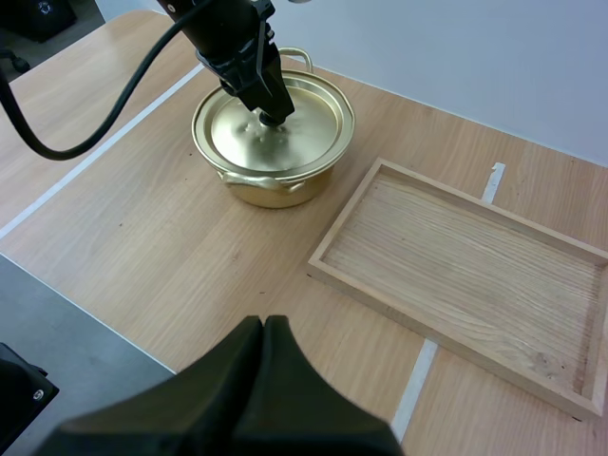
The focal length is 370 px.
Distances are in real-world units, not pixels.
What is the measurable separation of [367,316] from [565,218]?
257 millimetres

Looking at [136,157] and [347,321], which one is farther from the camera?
[136,157]

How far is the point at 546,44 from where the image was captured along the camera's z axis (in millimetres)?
382

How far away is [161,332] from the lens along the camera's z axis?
337 mm

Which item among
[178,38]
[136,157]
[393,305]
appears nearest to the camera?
[393,305]

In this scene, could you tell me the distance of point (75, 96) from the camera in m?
0.519

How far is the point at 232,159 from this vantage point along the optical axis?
358 millimetres

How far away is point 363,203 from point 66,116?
1.375 ft

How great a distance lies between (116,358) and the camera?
1040 millimetres

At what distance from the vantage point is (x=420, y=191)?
1.358 feet

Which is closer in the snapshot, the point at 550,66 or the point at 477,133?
the point at 550,66

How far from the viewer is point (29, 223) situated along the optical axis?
0.402 meters

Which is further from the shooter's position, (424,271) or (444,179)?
(444,179)

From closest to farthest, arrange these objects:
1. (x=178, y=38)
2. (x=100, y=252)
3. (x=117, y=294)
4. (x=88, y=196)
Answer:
(x=117, y=294) → (x=100, y=252) → (x=88, y=196) → (x=178, y=38)

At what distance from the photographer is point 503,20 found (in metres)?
0.386

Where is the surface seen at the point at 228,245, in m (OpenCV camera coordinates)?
(-0.082, 0.015, 0.387)

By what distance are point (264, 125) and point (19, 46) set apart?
212.2 cm

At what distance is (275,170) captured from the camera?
348 millimetres

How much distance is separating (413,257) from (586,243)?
19.2 cm

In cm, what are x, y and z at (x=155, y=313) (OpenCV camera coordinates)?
(-14.3, 7.8, 34.7)

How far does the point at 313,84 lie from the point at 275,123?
0.082 m

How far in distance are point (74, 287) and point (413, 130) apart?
0.431 metres

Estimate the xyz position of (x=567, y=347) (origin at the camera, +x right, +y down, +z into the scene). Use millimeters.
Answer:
(230, 102, 321)
